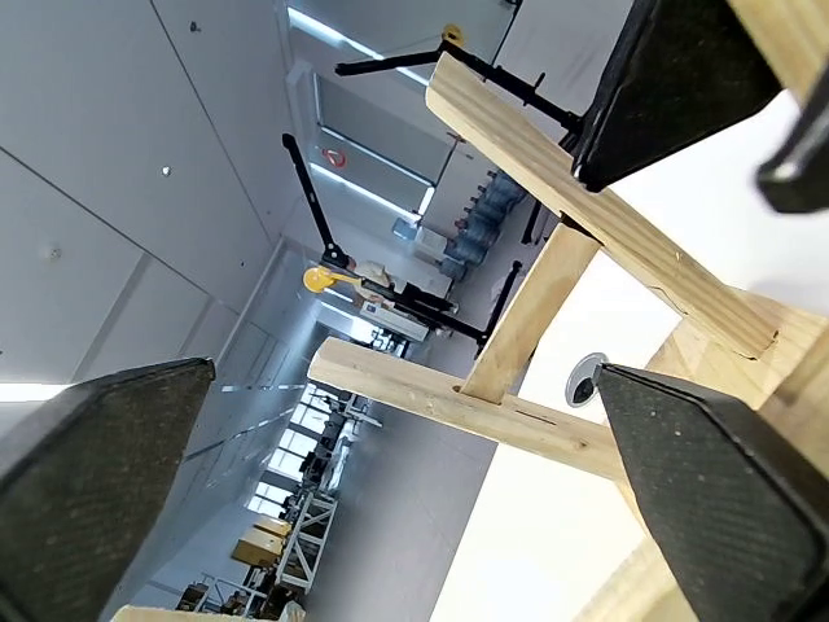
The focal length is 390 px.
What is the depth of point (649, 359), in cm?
26.9
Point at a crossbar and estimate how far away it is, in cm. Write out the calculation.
Pixel: (518, 325)
Edge pixels: (510, 305), (546, 328)
Size in the image = sqrt((546 - 510)^2 + (328 - 305)^2) = 43 px
Actual size ≈ 2.1 cm
Depth = focal length * actual size / size in the image = 390 * 2.1 / 43 = 19.0 cm
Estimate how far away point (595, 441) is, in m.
0.20
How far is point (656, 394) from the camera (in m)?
0.07
